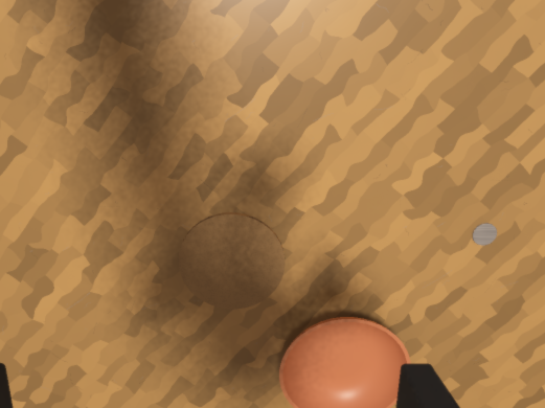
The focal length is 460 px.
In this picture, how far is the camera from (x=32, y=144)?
340 millimetres

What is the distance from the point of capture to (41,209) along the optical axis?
1.178 ft

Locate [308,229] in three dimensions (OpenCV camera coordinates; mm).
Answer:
(28, 21, 371)

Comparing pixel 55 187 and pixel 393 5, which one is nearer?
pixel 393 5

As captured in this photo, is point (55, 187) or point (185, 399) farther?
point (185, 399)

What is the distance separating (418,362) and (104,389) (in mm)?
289

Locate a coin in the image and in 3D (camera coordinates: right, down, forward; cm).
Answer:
[484,233], at (16.9, 2.4, 37.4)

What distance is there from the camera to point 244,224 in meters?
0.364

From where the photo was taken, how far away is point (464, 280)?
39.2 cm

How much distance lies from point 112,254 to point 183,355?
113 mm

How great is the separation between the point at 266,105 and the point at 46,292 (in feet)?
0.798

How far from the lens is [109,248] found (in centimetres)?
37.3

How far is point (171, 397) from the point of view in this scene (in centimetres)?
42.9

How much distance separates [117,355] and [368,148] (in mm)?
283

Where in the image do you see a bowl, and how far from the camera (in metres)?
(343, 370), 0.417 metres

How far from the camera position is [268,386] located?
16.81 inches

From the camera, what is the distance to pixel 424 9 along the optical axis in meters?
0.315

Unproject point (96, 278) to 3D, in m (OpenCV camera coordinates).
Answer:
(-0.147, 0.063, 0.382)
